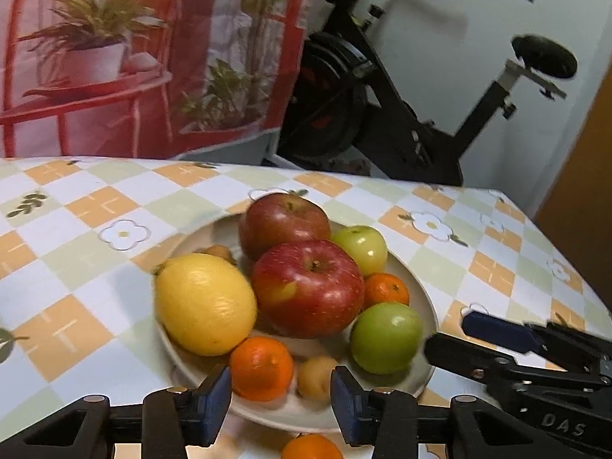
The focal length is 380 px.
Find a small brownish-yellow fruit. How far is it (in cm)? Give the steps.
Location: (316, 372)
Edges: (311, 398), (320, 355)
Apparent size = √((320 - 311)² + (398 - 355)²) = 44 px
Real size ≈ 2.6 cm
Depth = focal length · real size / apparent size = 380 · 2.6 / 44 = 22.5 cm
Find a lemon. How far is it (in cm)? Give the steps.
Location: (203, 297)
Edges: (205, 254), (205, 355)
Apparent size = 355 - 254 = 101 px
Real size ≈ 5.6 cm
Depth = focal length · real size / apparent size = 380 · 5.6 / 101 = 21.1 cm
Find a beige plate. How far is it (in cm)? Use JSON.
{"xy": [195, 366], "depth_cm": 20.4}
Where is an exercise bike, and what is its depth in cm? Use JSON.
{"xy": [330, 117], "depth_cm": 123.4}
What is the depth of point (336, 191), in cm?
42.0
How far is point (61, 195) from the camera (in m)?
0.326
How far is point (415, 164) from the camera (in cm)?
114.4
